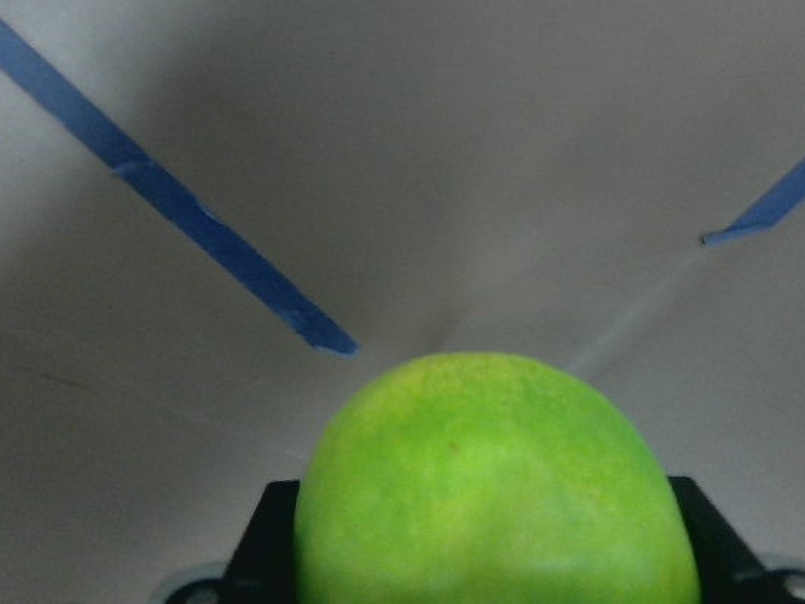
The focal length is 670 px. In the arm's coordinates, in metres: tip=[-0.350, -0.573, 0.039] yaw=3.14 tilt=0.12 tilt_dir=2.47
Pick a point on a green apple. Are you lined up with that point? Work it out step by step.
Green apple: pixel (476, 477)
Spot straight below the gripper: (476, 500)
Gap right in the image: about -0.003 m
Gap up in the image: about 0.017 m
Image right, in the arm's axes = (cos(yaw), sin(yaw)) = (cos(3.14), sin(3.14)) = (-1.000, 0.002)
Image up, in the arm's axes = (-sin(yaw), cos(yaw)) = (-0.002, -1.000)
Move = gap right * image right + gap up * image up = -0.003 * (-1.000, 0.002) + 0.017 * (-0.002, -1.000) = (0.003, -0.017) m
New position = tip + move = (-0.350, -0.573) + (0.003, -0.017) = (-0.347, -0.590) m
Distance to move = sqrt(0.003^2 + (-0.017)^2) = 0.017 m
Lined up (within 0.02 m)? 0.017 < 0.02, so yes
